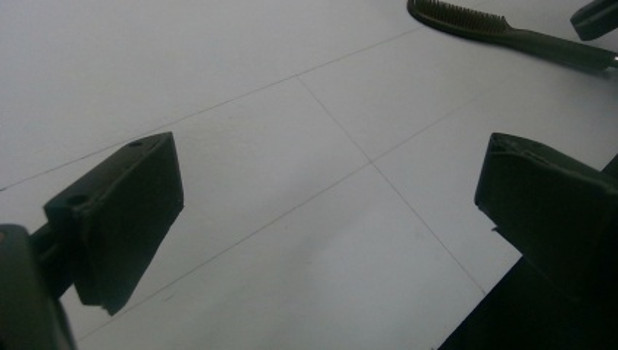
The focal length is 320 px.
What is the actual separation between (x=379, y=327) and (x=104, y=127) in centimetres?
20.1

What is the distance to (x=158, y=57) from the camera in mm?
232

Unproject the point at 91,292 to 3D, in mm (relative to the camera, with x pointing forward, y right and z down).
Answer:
(61, -42, 23)

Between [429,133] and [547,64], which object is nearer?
[429,133]

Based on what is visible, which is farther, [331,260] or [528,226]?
[331,260]

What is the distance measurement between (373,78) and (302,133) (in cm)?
8.9

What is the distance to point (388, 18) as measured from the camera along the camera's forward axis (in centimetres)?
31.1

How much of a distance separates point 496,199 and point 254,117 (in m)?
0.171

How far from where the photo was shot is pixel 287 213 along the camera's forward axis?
7.51 inches

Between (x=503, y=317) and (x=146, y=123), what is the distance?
9.75 inches

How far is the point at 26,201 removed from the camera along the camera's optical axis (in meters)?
0.166

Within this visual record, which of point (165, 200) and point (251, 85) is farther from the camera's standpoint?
point (251, 85)

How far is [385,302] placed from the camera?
175mm

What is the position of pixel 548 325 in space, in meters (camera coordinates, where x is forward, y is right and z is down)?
(0.181, 0.138, 0.087)

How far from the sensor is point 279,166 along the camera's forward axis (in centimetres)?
20.6

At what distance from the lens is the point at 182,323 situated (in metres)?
0.152

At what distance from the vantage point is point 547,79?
30.9cm

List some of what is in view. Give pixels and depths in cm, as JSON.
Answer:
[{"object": "brush", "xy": [503, 28], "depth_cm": 31.1}]
